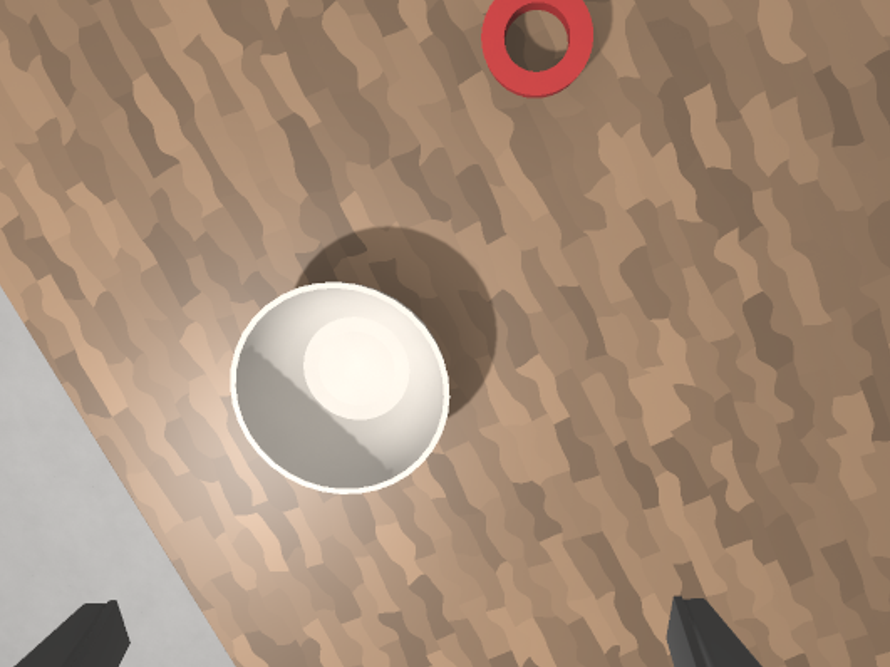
From the current fingertip position, the roll of tape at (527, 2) is reached by moving 38 mm right, 62 mm up and 296 mm forward.
The end effector reaches the surface at (803, 103) with its fingertips after moving 180 mm right, 15 mm up and 292 mm forward.
Centering the tool tip on the bowl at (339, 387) calls for a sideways translation of 65 mm left.
